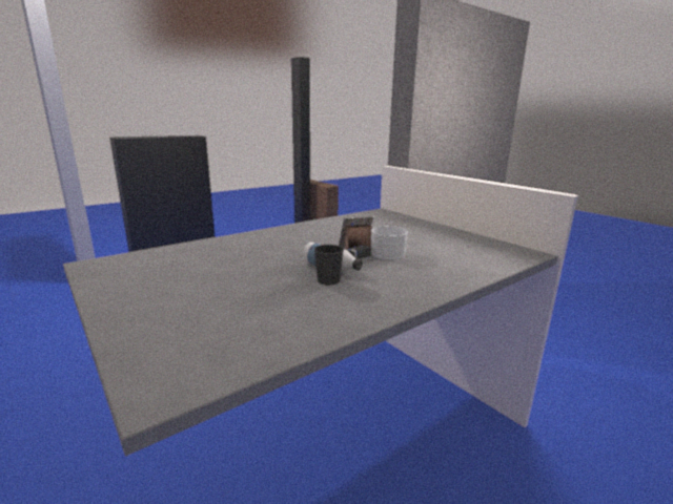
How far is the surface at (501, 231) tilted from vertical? Approximately 0°
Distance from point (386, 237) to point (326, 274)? Approximately 25.0 centimetres
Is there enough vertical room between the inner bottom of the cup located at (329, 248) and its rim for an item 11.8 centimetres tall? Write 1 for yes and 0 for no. 0
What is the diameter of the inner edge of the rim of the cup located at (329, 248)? Approximately 6.6 centimetres
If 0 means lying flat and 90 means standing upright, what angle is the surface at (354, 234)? Approximately 90°
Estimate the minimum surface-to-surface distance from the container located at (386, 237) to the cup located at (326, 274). Approximately 18.0 centimetres
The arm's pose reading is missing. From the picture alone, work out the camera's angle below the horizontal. Approximately 19°
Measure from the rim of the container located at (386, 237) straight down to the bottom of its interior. Approximately 7.1 centimetres
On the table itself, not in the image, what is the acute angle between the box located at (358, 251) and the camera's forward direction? Approximately 53°
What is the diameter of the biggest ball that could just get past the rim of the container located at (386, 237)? Approximately 10.2 centimetres
